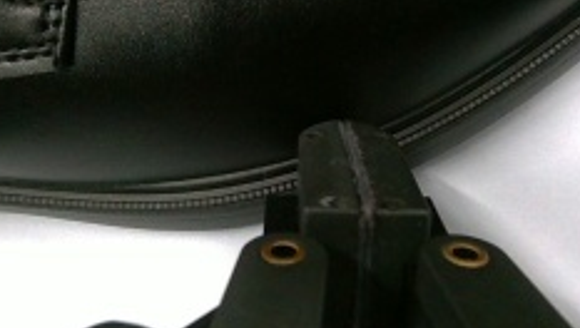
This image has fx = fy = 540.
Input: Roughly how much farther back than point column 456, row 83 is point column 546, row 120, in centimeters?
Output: Close to 3.8cm.
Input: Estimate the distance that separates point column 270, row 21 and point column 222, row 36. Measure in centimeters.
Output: They're about 1.1cm apart.
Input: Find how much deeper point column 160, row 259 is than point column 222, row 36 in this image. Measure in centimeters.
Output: I'd say 3.5cm.
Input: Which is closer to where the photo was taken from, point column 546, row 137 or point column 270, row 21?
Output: Point column 270, row 21, by the look of it.
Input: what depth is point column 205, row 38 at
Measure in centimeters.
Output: Roughly 11.5cm.
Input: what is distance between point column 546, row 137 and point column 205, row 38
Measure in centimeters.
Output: Roughly 9.6cm.
